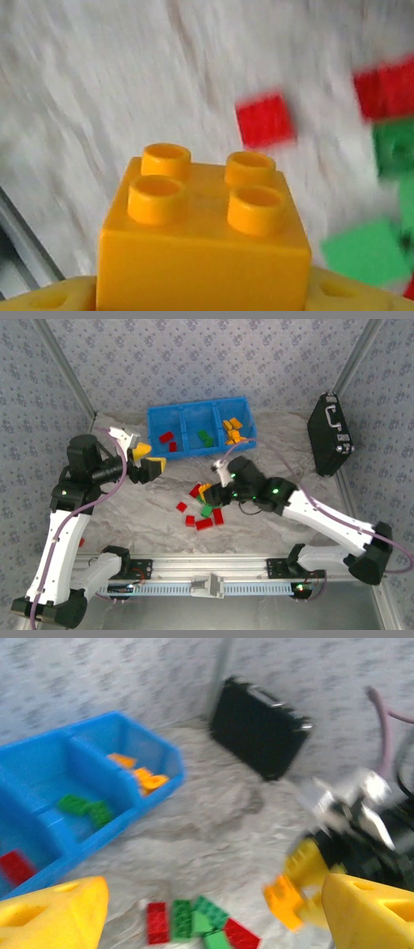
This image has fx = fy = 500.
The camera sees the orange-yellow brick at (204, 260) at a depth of 7.6 centimetres.
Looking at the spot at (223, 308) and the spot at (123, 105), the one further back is the spot at (123, 105).
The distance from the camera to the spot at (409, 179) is 26.7 centimetres.
